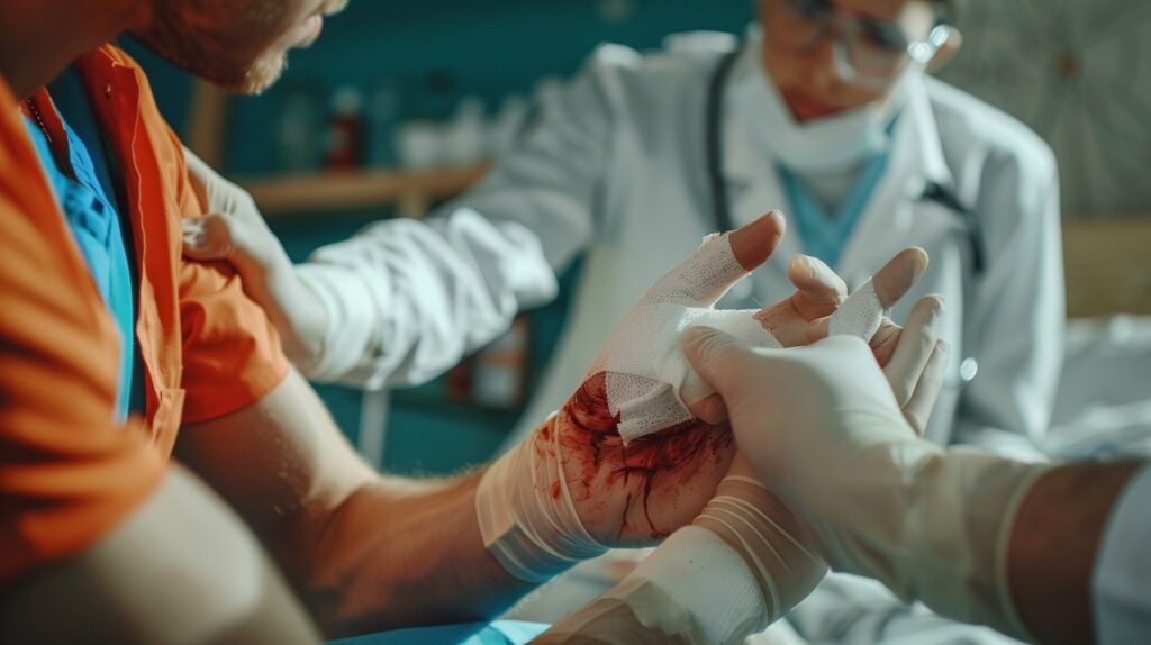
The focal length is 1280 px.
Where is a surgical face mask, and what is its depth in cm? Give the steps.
Location: (823, 133)
Edges: (750, 118), (888, 128)
Apparent size = sqrt((888 - 750)^2 + (128 - 118)^2) = 138 px
Physical size: about 12.9 cm
Distance = focal length * physical size / apparent size = 1280 * 12.9 / 138 = 119.7 cm
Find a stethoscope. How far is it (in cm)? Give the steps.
Location: (926, 194)
Edges: (706, 123), (981, 275)
Apparent size = sqrt((981 - 706)^2 + (275 - 123)^2) = 314 px
Physical size: about 29.6 cm
Distance = focal length * physical size / apparent size = 1280 * 29.6 / 314 = 120.7 cm
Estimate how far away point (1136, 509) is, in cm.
59.7
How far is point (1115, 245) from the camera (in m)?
1.45
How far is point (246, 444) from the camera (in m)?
0.82
